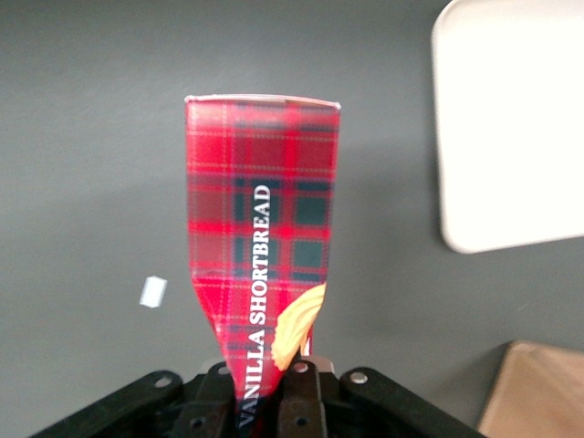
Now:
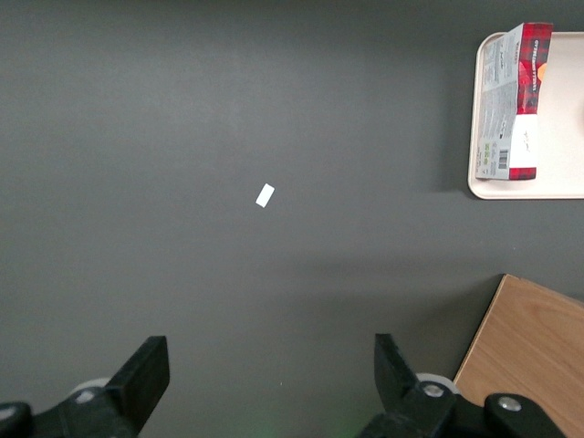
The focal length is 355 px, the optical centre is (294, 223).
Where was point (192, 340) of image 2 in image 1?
out of view
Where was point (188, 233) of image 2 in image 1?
[53, 357]
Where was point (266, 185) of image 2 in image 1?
[150, 278]
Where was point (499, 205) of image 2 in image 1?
[489, 255]
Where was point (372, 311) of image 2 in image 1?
hidden
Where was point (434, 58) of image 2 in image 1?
[363, 54]
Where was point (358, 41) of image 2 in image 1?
[237, 46]
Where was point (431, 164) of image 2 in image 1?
[381, 214]
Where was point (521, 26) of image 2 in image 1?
out of view
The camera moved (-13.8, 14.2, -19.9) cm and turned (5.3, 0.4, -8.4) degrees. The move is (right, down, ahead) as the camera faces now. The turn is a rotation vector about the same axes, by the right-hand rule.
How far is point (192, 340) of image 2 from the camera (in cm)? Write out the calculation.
Match in image 1: out of view, so can't triangulate
Depth: about 64.5 cm
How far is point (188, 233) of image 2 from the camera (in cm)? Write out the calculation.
Match in image 1: (53, 357)
Lens distortion: small
Without the rotation = (53, 357) rotated by (-5.3, -0.4, 8.4) degrees = (20, 358)
Shift in x = 20 - 188 = -168 px
Pixels from centre = 20 - 294 = -274 px
Depth = (focal length * move right - pixels from centre * move ahead) / shift = (355 * (-13.8) - (-274) * (-19.9)) / (-168) = (-4899 - 5452.6) / (-168) = -10351.6 / (-168) = 61.6 cm
